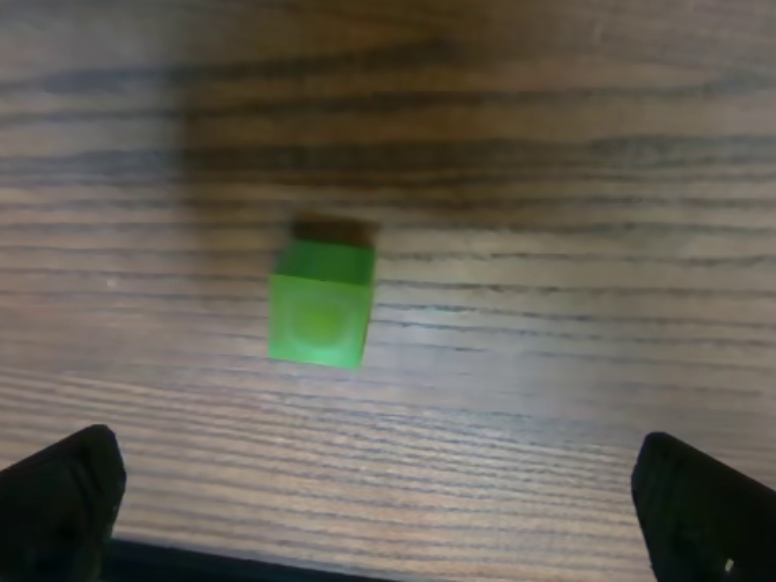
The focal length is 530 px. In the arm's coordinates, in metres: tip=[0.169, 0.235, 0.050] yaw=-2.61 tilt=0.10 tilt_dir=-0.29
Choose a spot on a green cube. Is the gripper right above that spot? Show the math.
Green cube: pixel (321, 280)
Spot straight below the gripper: (395, 301)
Gap right in the picture ≈ -0.019 m
Gap up in the picture ≈ 0.018 m
Picture right, in the arm's axes = (cos(yaw), sin(yaw)) = (cos(-2.61), sin(-2.61)) = (-0.862, -0.507)
Picture up, in the arm's axes = (-sin(yaw), cos(yaw)) = (0.507, -0.862)
Move = gap right × picture right + gap up × picture up = -0.019 × (-0.862, -0.507) + 0.018 × (0.507, -0.862) = (0.026, -0.006) m
New position = tip + move = (0.169, 0.235) + (0.026, -0.006) = (0.195, 0.229) m
Distance to move = √(0.026² + (-0.006)²) = 0.027 m
Lined up (within 0.02 m)? 0.027 ≥ 0.02, so no
